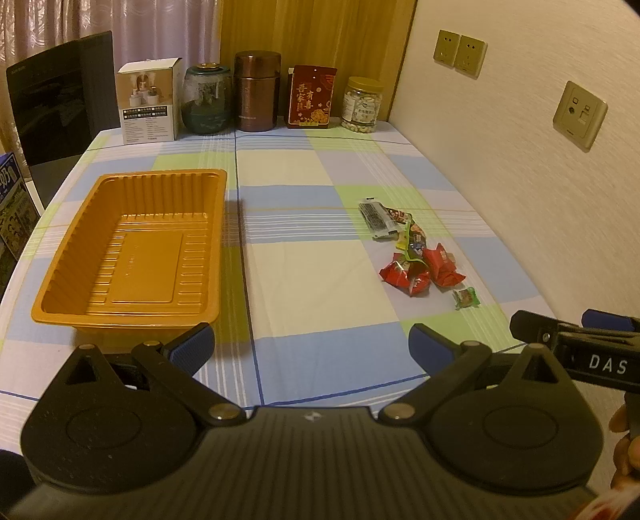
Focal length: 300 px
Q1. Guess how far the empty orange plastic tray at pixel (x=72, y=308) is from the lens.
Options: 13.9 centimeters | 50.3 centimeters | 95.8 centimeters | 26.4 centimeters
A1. 26.4 centimeters

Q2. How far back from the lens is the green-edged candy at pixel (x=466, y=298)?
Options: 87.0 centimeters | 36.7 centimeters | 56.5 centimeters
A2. 36.7 centimeters

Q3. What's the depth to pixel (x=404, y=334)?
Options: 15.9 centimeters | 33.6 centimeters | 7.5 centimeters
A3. 33.6 centimeters

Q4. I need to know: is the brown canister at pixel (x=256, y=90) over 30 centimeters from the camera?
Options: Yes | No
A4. Yes

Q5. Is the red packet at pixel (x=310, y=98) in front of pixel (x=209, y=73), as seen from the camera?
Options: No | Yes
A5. No

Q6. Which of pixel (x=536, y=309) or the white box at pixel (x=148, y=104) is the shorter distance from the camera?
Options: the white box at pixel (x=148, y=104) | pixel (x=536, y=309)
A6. pixel (x=536, y=309)

